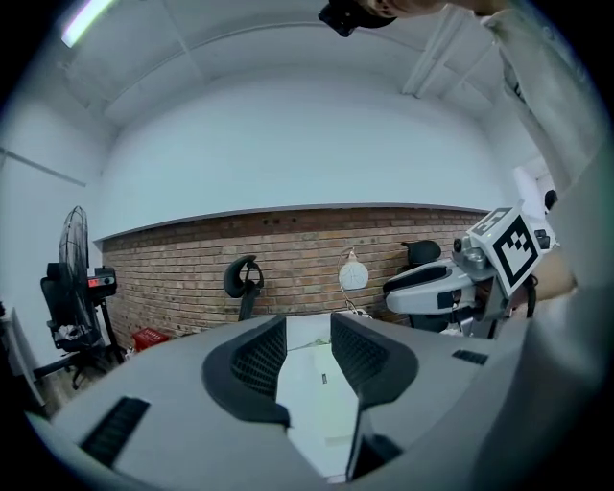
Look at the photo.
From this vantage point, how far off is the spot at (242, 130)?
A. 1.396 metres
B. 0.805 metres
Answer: B.
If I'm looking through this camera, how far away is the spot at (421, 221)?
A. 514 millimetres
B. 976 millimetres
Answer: B.
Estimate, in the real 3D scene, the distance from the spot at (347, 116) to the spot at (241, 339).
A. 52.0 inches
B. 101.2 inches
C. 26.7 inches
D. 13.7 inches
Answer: A.
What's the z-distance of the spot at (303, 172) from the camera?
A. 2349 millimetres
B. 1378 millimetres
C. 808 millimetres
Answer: C.
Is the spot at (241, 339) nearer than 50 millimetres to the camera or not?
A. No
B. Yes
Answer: A.
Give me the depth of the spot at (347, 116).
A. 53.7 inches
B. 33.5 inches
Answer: B.
